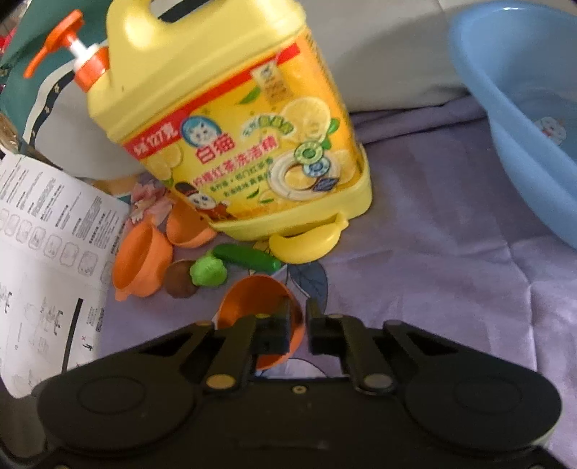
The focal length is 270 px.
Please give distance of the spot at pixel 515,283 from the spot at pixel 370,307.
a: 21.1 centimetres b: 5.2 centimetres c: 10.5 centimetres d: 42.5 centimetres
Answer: c
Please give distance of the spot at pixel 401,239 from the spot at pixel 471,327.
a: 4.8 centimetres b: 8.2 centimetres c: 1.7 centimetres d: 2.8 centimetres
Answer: b
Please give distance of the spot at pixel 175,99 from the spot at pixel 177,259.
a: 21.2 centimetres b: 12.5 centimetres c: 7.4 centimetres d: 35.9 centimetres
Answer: a
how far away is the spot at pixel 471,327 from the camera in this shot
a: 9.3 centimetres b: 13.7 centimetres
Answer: b
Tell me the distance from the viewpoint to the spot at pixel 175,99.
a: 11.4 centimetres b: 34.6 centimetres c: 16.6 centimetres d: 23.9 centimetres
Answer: a
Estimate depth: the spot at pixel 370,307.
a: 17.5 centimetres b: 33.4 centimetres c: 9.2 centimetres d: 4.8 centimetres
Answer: a
